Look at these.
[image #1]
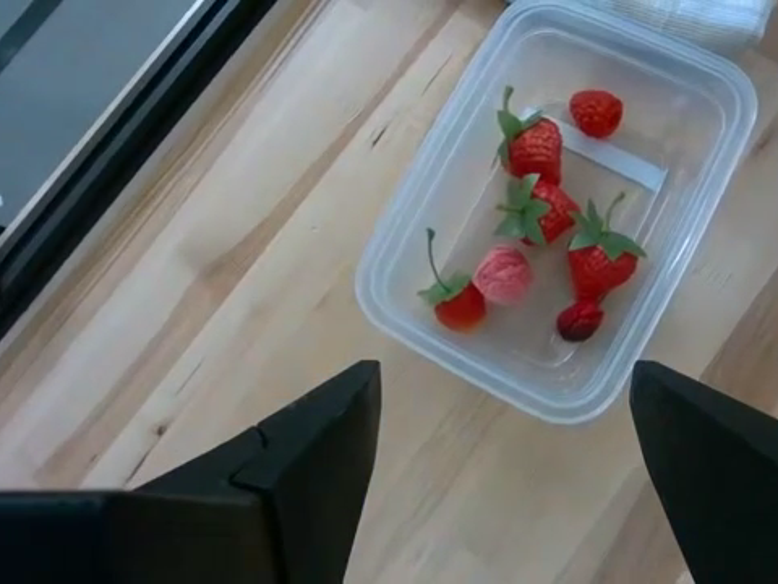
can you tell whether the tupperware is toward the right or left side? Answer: right
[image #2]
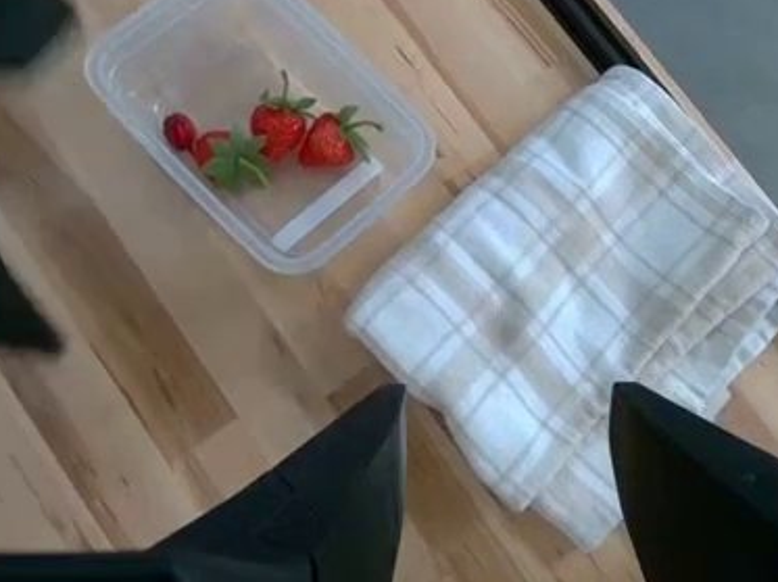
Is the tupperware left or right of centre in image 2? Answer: left
